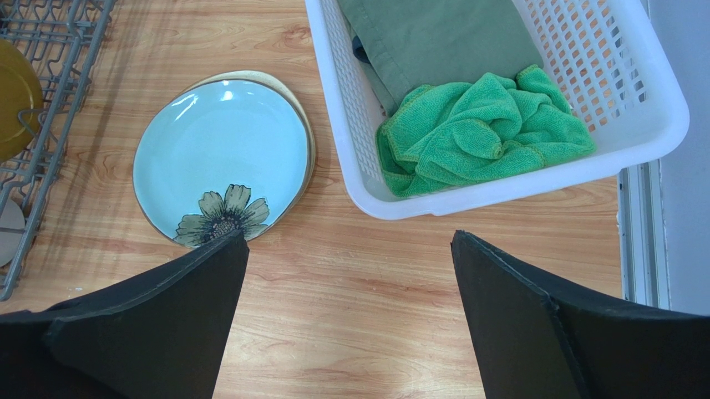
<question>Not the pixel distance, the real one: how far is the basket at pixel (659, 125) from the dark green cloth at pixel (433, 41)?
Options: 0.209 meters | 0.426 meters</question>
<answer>0.209 meters</answer>
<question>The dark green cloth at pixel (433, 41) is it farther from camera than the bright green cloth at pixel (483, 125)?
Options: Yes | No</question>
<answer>Yes</answer>
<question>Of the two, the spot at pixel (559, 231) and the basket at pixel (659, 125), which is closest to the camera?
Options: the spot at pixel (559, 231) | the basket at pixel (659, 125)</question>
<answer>the basket at pixel (659, 125)</answer>
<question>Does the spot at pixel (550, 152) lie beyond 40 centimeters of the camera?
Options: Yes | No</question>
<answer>No</answer>
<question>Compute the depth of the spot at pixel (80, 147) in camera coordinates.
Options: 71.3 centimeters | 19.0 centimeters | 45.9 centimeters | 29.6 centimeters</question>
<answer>45.9 centimeters</answer>
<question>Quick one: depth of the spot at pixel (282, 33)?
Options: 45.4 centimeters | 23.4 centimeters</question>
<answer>45.4 centimeters</answer>
